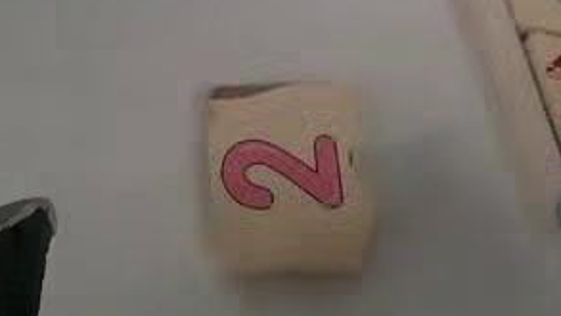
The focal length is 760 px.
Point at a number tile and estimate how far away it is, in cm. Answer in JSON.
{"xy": [291, 209], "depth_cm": 13.1}
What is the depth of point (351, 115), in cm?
14.2
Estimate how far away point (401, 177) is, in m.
0.139
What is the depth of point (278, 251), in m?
0.128
